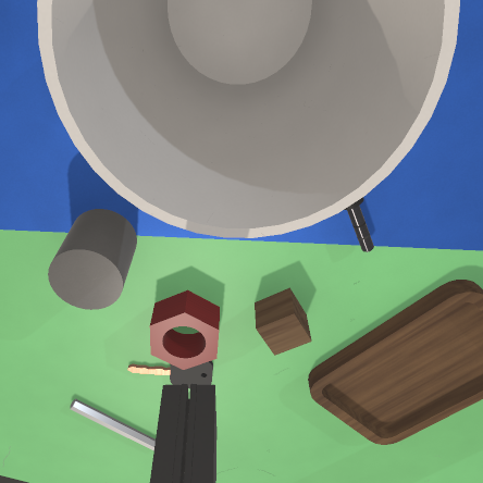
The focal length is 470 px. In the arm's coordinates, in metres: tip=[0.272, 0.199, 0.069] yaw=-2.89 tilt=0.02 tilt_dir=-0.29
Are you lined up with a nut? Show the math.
Nut: at (180, 343)
Where the gripper would land: (210, 189)
Gap right in the image ≈ -0.021 m
Gap up in the image ≈ -0.097 m
Image right, in the arm's axes = (cos(yaw), sin(yaw)) = (cos(-2.89), sin(-2.89)) = (-0.969, -0.249)
Image up, in the arm's axes = (-sin(yaw), cos(yaw)) = (0.249, -0.969)
Move = gap right · image right + gap up · image up = -0.021 · (-0.969, -0.249) + (-0.097) · (0.249, -0.969) = (-0.004, 0.099) m
Goal = tip + move = (0.272, 0.199) + (-0.004, 0.099) = (0.268, 0.298) m
Length of the move = √((-0.004)² + 0.099²) = 0.099 m
Lined up (within 0.02 m)? 0.099 ≥ 0.02, so no
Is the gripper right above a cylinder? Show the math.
Cylinder: at (94, 260)
Where the gripper would land: (210, 189)
Gap right in the image ≈ -0.052 m
Gap up in the image ≈ -0.017 m
Image right, in the arm's axes = (cos(yaw), sin(yaw)) = (cos(-2.89), sin(-2.89)) = (-0.969, -0.249)
Image up, in the arm's axes = (-sin(yaw), cos(yaw)) = (0.249, -0.969)
Move = gap right · image right + gap up · image up = -0.052 · (-0.969, -0.249) + (-0.017) · (0.249, -0.969) = (0.046, 0.029) m
Goal = tip + move = (0.272, 0.199) + (0.046, 0.029) = (0.318, 0.228) m
Length of the move = √(0.046² + 0.029²) = 0.054 m
Lined up (within 0.02 m)? 0.054 ≥ 0.02, so no
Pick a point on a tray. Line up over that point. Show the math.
Tray: at (424, 364)
Where the gripper would land: (210, 189)
Gap right in the image ≈ 0.130 m
Gap up in the image ≈ -0.119 m
Image right, in the arm's axes = (cos(yaw), sin(yaw)) = (cos(-2.89), sin(-2.89)) = (-0.969, -0.249)
Image up, in the arm's axes = (-sin(yaw), cos(yaw)) = (0.249, -0.969)
Move = gap right · image right + gap up · image up = 0.130 · (-0.969, -0.249) + (-0.119) · (0.249, -0.969) = (-0.156, 0.083) m
Goal = tip + move = (0.272, 0.199) + (-0.156, 0.083) = (0.116, 0.282) m
Length of the move = √((-0.156)² + 0.083²) = 0.177 m
Lined up already (within 0.02 m)? 0.177 ≥ 0.02, so no
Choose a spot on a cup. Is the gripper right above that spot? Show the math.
Cup: at (245, 101)
Where the gripper would land: (210, 189)
Gap right in the image ≈ 0.016 m
Gap up in the image ≈ 0.050 m
Image right, in the arm's axes = (cos(yaw), sin(yaw)) = (cos(-2.89), sin(-2.89)) = (-0.969, -0.249)
Image up, in the arm's axes = (-sin(yaw), cos(yaw)) = (0.249, -0.969)
Move = gap right · image right + gap up · image up = 0.016 · (-0.969, -0.249) + 0.050 · (0.249, -0.969) = (-0.003, -0.052) m
Goal = tip + move = (0.272, 0.199) + (-0.003, -0.052) = (0.269, 0.147) m
Length of the move = √((-0.003)² + (-0.052)²) = 0.052 m
Lined up (within 0.02 m)? 0.052 ≥ 0.02, so no
